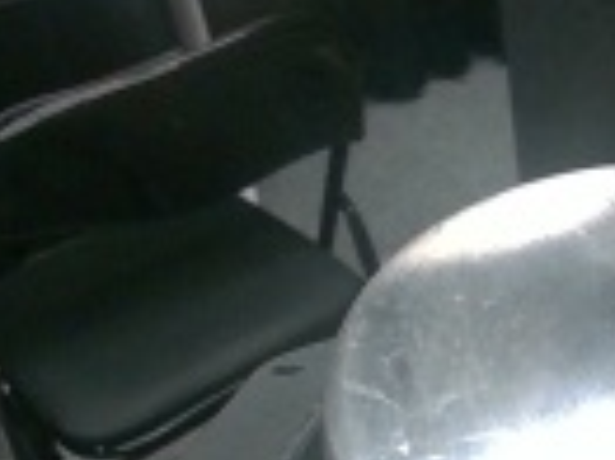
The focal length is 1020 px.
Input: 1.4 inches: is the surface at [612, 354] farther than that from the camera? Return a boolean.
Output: True
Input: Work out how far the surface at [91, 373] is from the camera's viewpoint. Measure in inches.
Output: 43.7 inches from the camera.
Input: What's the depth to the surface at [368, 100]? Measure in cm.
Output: Estimated at 255.9 centimetres.
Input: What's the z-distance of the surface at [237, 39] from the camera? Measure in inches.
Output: 37.3 inches.
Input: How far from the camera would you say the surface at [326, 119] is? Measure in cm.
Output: About 108.3 centimetres from the camera.
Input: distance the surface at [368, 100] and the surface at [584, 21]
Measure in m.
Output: About 1.260 metres.
